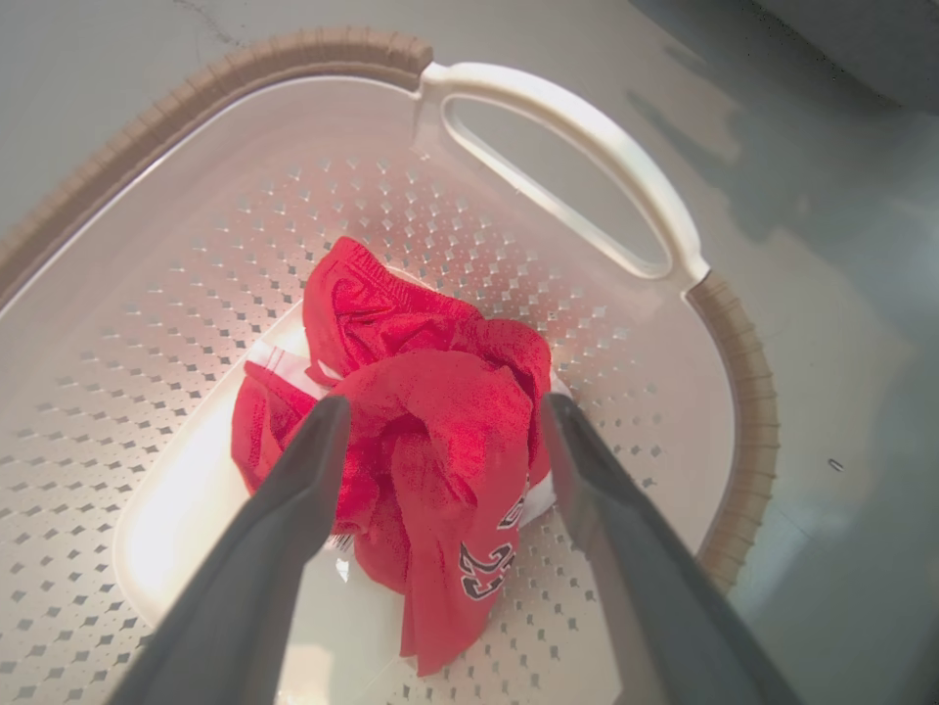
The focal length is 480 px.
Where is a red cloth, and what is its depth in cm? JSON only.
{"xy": [443, 368], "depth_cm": 20.6}
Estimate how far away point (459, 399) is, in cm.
19.8
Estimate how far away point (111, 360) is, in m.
0.185
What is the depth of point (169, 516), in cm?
26.4
